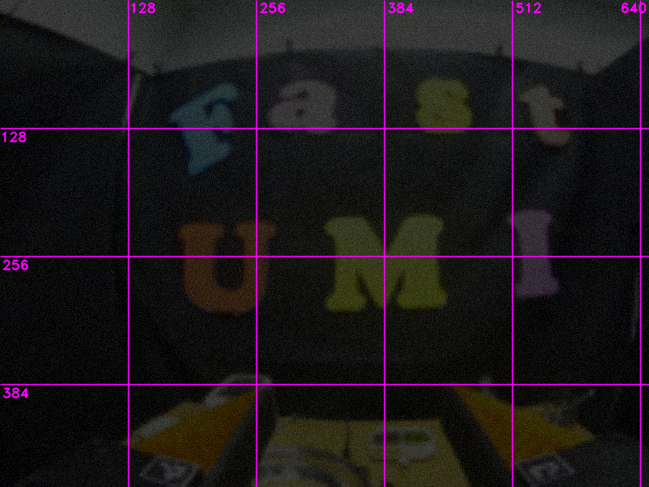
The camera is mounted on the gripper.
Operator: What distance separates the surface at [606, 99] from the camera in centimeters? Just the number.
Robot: 81.3
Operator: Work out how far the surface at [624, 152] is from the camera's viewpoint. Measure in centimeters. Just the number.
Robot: 75.9
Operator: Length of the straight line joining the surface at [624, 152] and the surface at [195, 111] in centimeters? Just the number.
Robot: 152.9
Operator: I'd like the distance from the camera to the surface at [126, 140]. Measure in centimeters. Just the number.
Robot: 99.9
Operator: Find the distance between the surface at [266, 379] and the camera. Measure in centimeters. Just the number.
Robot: 75.3
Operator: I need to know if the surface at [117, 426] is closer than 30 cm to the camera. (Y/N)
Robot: N
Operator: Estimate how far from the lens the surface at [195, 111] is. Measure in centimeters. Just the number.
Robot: 100.7
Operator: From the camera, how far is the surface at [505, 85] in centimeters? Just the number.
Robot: 90.5
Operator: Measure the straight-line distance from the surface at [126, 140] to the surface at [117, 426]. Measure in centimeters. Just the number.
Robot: 109.9
